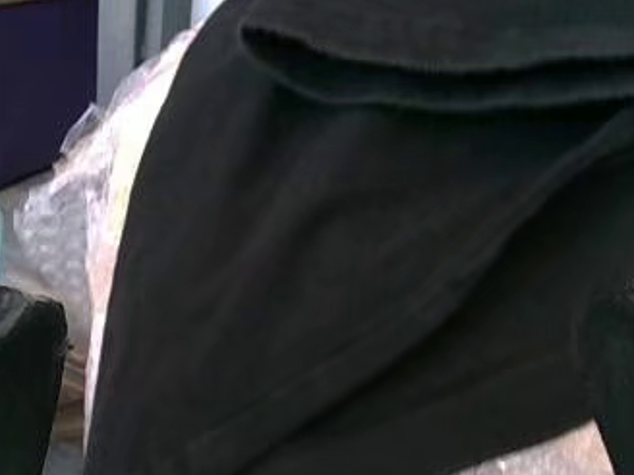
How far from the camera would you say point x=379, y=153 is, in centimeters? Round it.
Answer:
Maybe 17 cm.
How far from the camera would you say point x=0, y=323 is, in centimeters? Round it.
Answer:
Maybe 8 cm.
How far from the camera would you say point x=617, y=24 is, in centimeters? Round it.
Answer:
Maybe 16 cm.
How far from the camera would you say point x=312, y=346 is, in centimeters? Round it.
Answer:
Maybe 17 cm.
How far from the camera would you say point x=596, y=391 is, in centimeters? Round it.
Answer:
Maybe 10 cm.
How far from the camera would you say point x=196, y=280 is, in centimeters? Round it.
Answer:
Maybe 19 cm.
